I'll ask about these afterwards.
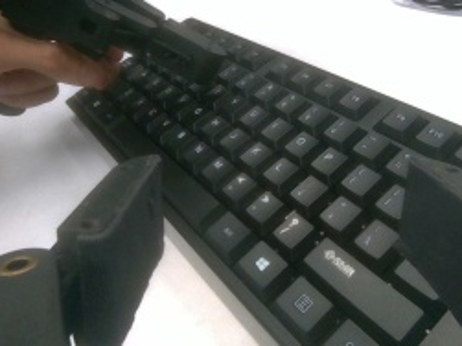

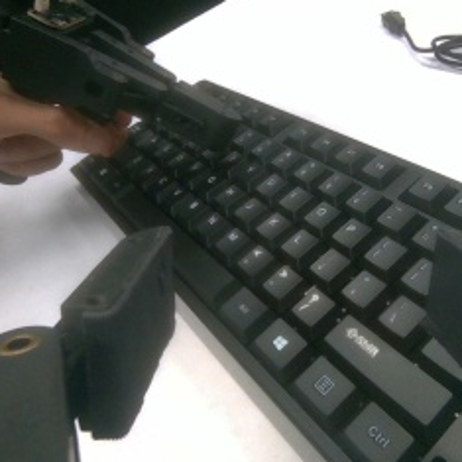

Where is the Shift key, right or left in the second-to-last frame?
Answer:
right
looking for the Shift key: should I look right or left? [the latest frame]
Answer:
right
